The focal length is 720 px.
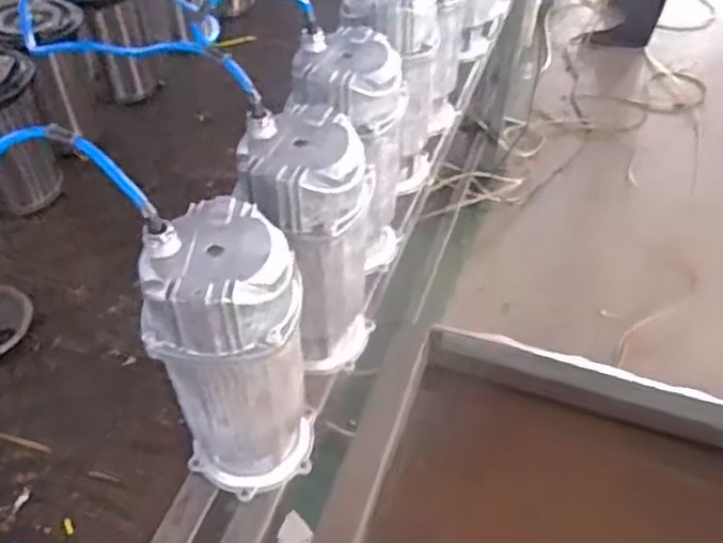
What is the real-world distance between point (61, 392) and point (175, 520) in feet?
0.760

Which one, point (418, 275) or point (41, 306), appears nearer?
point (41, 306)

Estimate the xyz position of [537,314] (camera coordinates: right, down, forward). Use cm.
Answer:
(58.2, 14.3, 235.9)

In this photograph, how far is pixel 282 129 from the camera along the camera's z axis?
697 millimetres

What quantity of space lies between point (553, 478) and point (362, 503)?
0.345 meters

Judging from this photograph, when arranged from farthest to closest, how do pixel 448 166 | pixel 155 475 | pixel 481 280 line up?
pixel 481 280 → pixel 448 166 → pixel 155 475

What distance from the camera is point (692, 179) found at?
2.489m

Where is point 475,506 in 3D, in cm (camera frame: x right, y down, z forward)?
(15.5, 31.7, 96.8)

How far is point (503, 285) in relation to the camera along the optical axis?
2.392 meters

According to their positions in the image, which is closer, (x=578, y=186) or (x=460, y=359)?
(x=460, y=359)

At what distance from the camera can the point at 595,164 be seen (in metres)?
2.547

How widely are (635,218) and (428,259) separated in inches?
38.33

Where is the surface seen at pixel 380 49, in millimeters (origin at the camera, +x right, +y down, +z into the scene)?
(22, -252, 814)

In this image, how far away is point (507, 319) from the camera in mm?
2362

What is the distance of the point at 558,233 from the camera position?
2442 mm

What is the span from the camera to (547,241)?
7.982ft

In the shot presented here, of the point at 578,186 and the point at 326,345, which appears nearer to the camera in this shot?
the point at 326,345

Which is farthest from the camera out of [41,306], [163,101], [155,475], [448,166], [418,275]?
[448,166]

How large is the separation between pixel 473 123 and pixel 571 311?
0.694 metres

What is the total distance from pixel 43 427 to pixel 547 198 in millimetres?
1980

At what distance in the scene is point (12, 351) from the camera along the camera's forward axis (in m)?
0.887

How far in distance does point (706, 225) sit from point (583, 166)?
0.453m

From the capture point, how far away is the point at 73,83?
3.619ft
